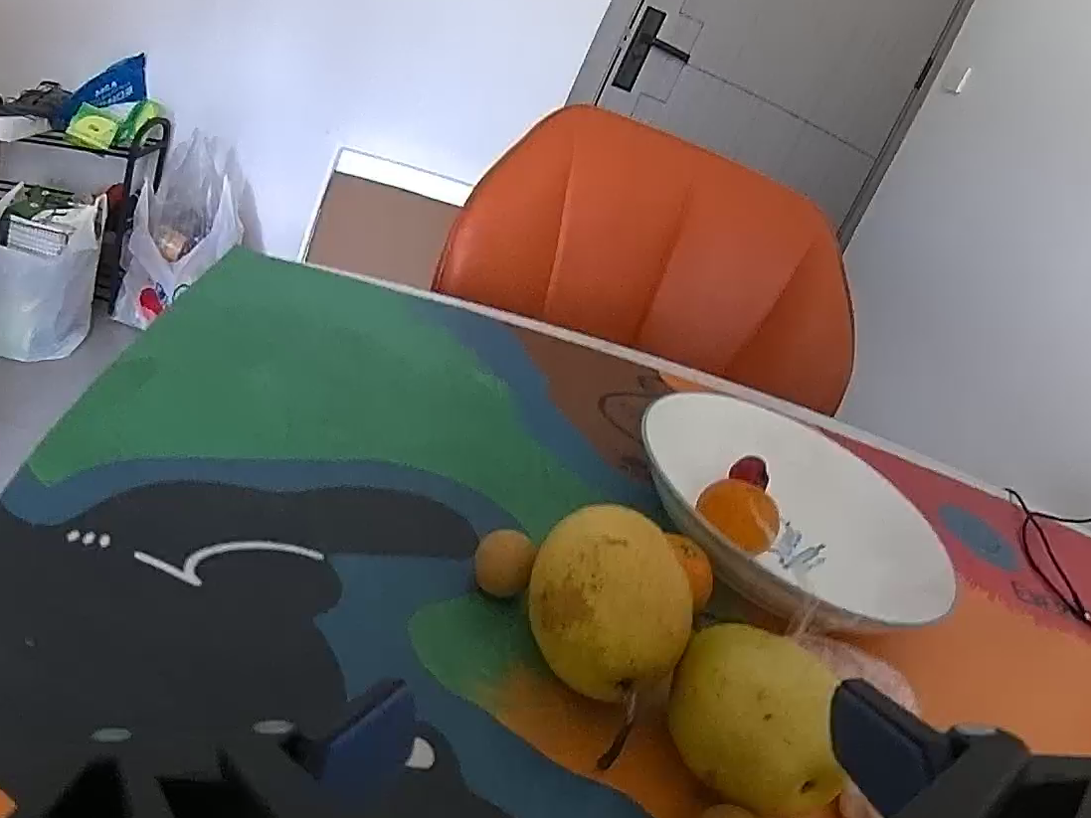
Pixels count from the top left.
Operator: If you stood where the camera is, facing the same way, which way, right or left, would you turn your head to look straight at the small round orange fruit @ (737, 508)?
Robot: right
Operator: After mirroring the image left-to-right, is the white bowl @ (881, 571) on the right or left side?
Robot: left
